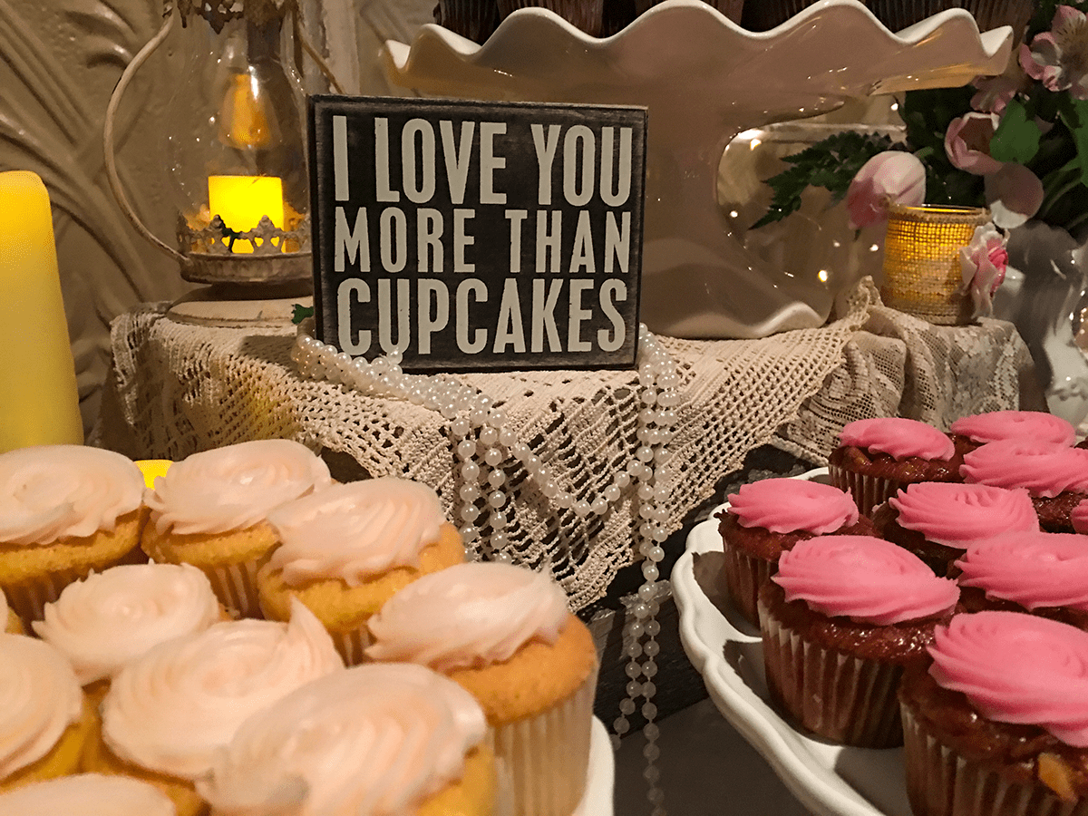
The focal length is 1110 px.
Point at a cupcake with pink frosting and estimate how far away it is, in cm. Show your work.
Position in the image: (849, 633)
Edges: (825, 738), (870, 538)
Size in pixels = sqrt((870 - 825)^2 + (738 - 538)^2) = 205 px
Actual size: about 7.3 cm
Depth = focal length * actual size / size in pixels = 1110 * 7.3 / 205 = 39.5 cm
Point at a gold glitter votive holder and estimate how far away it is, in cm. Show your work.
Position in the image: (929, 261)
Edges: (925, 319), (932, 206)
Size in pixels = sqrt((932 - 925)^2 + (319 - 206)^2) = 113 px
Actual size: about 6.2 cm
Depth = focal length * actual size / size in pixels = 1110 * 6.2 / 113 = 60.9 cm
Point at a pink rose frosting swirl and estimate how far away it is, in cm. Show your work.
Position in the image: (208, 687)
Edges: (107, 742), (325, 631)
Size in pixels = sqrt((325 - 107)^2 + (742 - 631)^2) = 245 px
Actual size: about 6.6 cm
Depth = focal length * actual size / size in pixels = 1110 * 6.6 / 245 = 29.9 cm
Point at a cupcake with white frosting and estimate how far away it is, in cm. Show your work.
Position in the image: (355, 553)
Edges: (260, 600), (441, 510)
Size in pixels = sqrt((441 - 260)^2 + (600 - 510)^2) = 202 px
Actual size: about 6.5 cm
Depth = focal length * actual size / size in pixels = 1110 * 6.5 / 202 = 35.7 cm
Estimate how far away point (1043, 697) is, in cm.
32.9
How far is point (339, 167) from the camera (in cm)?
46.8
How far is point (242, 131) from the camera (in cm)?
67.9
